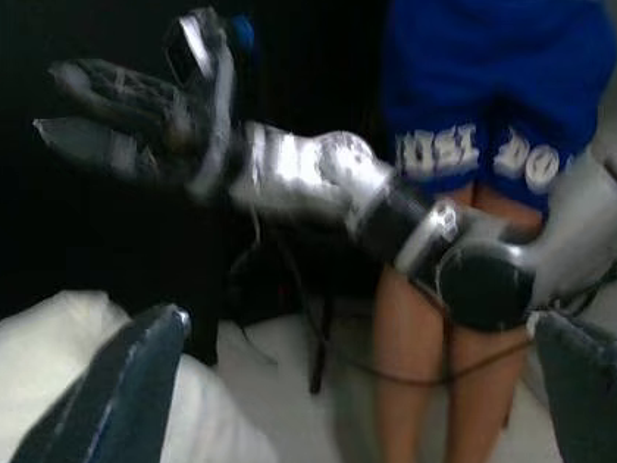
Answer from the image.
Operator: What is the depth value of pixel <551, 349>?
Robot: Around 10.5 cm
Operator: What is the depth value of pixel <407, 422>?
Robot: Around 101.6 cm
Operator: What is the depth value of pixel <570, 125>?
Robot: Around 89.2 cm
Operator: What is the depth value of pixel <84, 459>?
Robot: Around 6.9 cm
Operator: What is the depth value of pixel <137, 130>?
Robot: Around 38.1 cm
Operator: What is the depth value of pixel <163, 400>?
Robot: Around 9.9 cm
